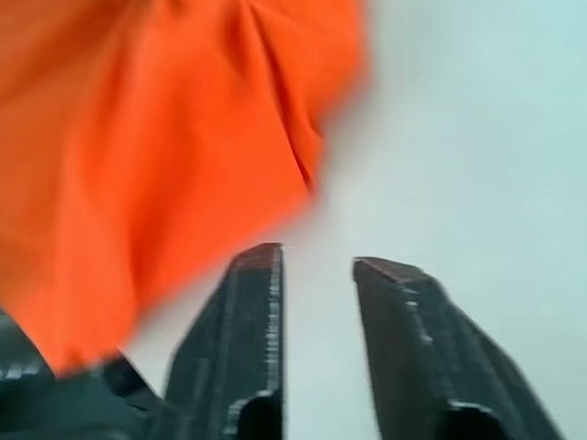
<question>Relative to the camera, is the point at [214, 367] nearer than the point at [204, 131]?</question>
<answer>Yes</answer>
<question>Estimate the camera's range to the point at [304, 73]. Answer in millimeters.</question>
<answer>223 millimeters</answer>
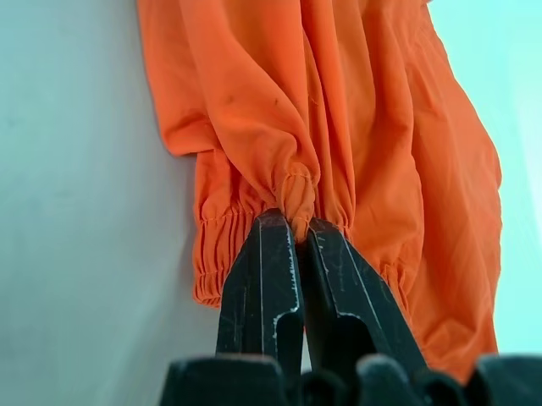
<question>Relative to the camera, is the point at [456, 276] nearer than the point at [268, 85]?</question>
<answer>No</answer>
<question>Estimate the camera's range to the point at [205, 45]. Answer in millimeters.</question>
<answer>103 millimeters</answer>
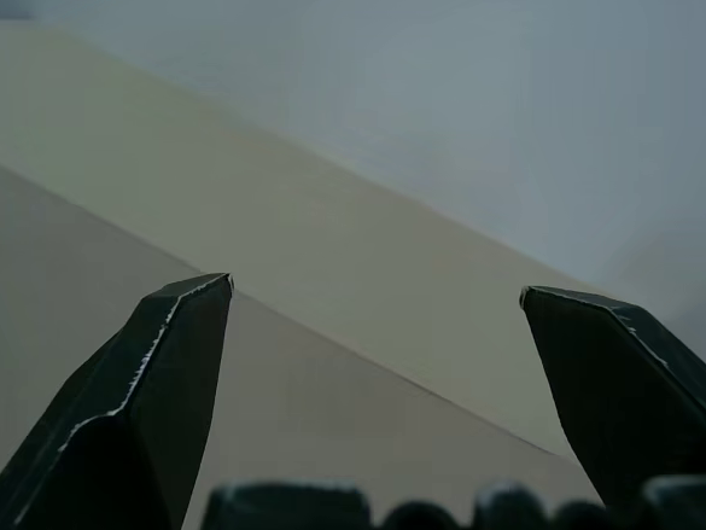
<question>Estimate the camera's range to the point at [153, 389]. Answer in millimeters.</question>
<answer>62 millimeters</answer>
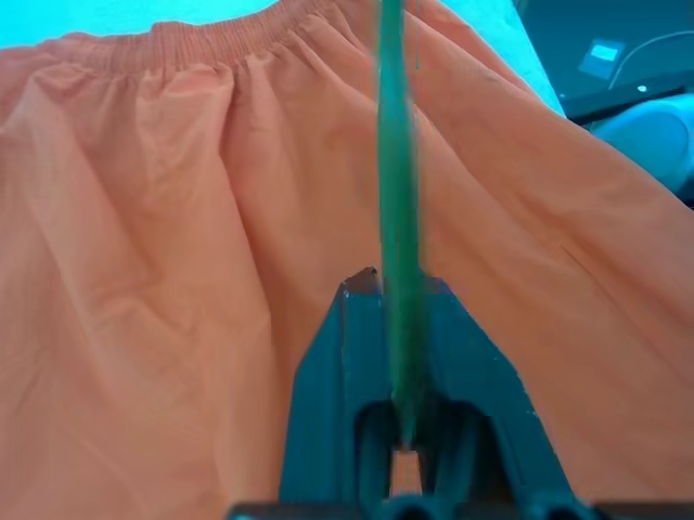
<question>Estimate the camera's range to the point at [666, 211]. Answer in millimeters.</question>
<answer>192 millimeters</answer>
